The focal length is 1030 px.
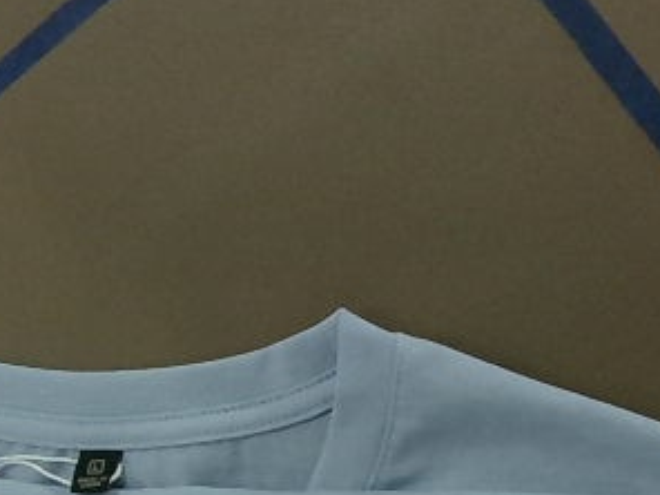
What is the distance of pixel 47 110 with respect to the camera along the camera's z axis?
1.132 ft

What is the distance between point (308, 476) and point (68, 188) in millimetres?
123

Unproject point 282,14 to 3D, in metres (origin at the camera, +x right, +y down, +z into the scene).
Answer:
(-0.015, -0.072, 0.329)

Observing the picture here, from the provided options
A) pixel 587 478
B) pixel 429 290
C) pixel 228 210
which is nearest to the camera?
pixel 587 478

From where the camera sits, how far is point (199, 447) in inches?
12.28

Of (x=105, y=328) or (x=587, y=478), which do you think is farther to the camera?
(x=105, y=328)

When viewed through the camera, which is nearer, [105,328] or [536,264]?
[536,264]

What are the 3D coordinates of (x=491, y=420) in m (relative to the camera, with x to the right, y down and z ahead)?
(0.046, 0.049, 0.291)

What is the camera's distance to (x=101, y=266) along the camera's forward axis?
13.01 inches

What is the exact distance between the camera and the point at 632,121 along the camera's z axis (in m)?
0.295

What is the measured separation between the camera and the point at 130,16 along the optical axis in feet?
1.125

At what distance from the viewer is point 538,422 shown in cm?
28.7

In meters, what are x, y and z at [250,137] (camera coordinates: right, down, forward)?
(-0.025, -0.034, 0.325)

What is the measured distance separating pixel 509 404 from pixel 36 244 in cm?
16.1

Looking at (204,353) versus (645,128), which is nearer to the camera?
(645,128)

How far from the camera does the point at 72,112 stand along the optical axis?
34.2cm

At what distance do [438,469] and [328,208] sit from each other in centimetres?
8.4

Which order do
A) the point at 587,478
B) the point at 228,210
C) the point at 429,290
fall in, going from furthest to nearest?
the point at 228,210
the point at 429,290
the point at 587,478

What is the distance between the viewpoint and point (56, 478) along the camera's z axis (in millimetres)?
323

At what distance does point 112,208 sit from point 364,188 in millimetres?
83

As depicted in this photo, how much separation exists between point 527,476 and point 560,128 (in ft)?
0.324

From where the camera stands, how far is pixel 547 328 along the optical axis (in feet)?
0.955

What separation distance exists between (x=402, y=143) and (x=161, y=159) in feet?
0.256
